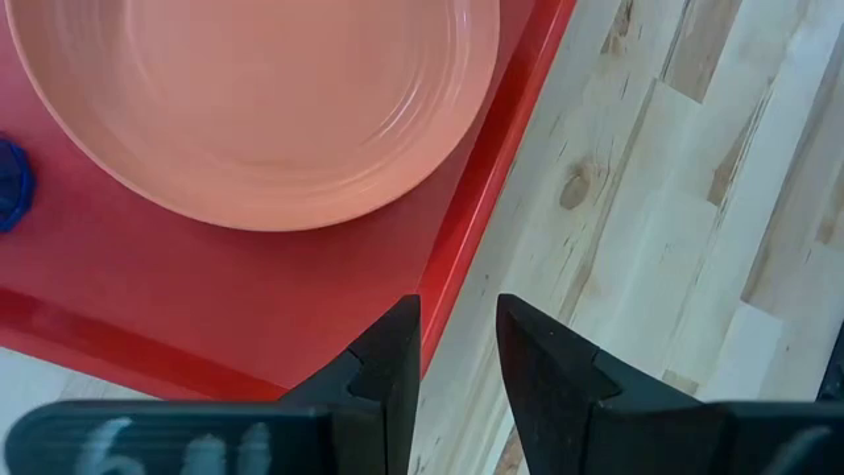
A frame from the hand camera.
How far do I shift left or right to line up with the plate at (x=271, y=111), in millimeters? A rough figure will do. Left: 105 mm.
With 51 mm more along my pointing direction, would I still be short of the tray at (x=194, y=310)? Yep.
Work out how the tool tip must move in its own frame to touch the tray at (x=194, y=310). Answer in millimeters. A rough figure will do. Left: 147 mm, down: 69 mm, forward: 125 mm.
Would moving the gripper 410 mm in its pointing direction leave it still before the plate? Nope.
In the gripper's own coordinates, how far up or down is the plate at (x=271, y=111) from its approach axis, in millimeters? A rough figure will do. Up: 41 mm.
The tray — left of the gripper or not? Yep.
